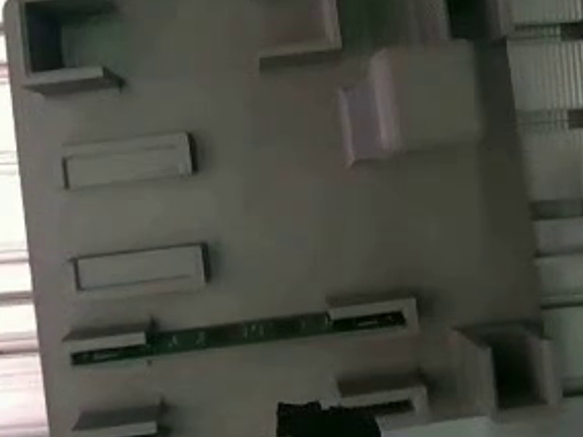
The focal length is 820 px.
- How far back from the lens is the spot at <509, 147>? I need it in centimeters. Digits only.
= 35.9
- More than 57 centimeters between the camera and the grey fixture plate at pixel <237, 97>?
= no
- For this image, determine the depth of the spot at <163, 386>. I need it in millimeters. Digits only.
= 355
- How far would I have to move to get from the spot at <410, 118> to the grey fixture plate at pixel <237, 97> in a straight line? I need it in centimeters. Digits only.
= 14.5
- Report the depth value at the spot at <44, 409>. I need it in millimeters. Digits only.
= 362
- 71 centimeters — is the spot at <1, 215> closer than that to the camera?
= yes
